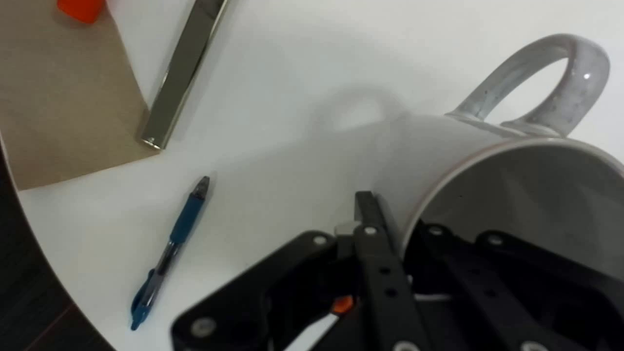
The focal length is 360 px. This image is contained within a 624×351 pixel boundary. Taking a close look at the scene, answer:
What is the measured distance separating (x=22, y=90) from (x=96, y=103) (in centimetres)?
4.9

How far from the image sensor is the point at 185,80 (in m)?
0.23

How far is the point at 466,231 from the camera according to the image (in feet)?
0.71

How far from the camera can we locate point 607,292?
0.09m

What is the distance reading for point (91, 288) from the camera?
11.04 inches

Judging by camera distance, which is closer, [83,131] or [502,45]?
[502,45]

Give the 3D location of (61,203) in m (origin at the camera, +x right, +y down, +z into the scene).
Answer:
(-0.187, 0.019, 0.264)

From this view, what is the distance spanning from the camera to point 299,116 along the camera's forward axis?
0.793ft

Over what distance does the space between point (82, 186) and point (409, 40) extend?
0.821 ft

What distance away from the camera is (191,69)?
0.22m

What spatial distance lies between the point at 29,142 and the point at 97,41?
0.283 ft

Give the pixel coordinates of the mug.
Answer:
[424,146]

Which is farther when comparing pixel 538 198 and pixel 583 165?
pixel 538 198

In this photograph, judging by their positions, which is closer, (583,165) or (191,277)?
(583,165)

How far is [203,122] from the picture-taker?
0.24m

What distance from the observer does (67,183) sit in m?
0.26

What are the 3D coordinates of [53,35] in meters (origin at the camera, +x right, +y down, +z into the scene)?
(-0.171, -0.093, 0.234)

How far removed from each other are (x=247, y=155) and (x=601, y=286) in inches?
7.95
